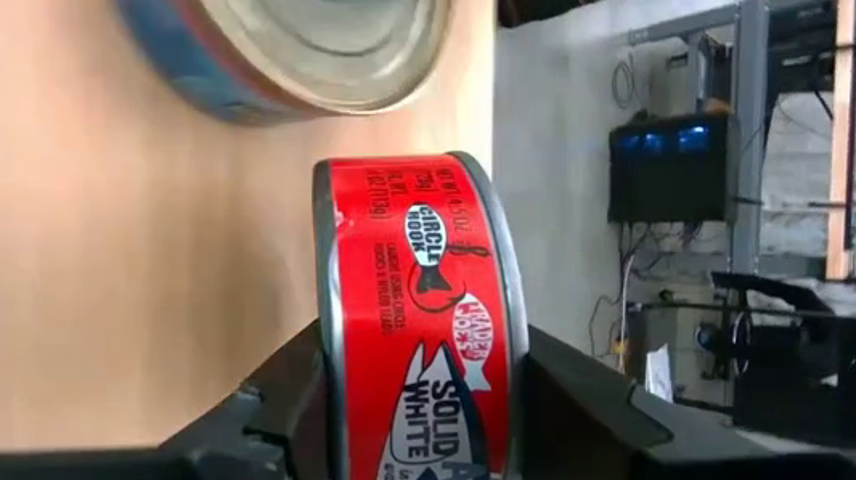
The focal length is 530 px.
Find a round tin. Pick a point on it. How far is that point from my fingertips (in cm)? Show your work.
Where the fingertips would meet: at (411, 346), depth ~ 10.9 cm
Round tin: at (418, 272), depth ~ 9.0 cm
Forward = object depth - fingertip depth = 9.0 - 10.9 = -1.9 cm
Right of the fingertips ~ -0.1 cm
Down from the fingertips ~ -1.6 cm
Total distance = sqrt(forward**2 + right**2 + down**2) = sqrt((-1.9)**2 + (-0.1)**2 + (-1.6)**2) = 2.5 cm
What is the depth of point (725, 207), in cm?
214.6
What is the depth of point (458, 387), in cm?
8.7
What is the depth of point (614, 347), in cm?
251.5
